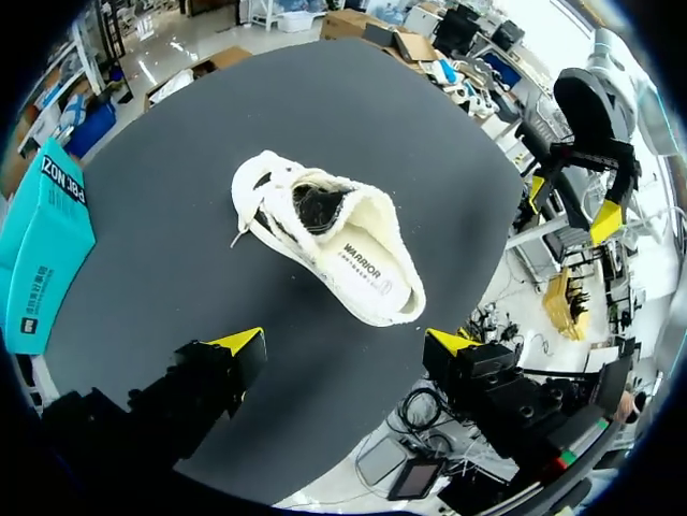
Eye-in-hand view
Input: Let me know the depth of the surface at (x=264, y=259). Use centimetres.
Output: 25.1 centimetres
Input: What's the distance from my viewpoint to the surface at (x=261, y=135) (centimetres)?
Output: 29.3 centimetres
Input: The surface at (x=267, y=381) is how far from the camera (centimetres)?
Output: 21.5 centimetres
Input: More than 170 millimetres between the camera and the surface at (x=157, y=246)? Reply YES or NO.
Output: YES
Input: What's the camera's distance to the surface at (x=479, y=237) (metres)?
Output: 0.343 metres
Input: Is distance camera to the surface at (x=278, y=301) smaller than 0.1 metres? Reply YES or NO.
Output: NO
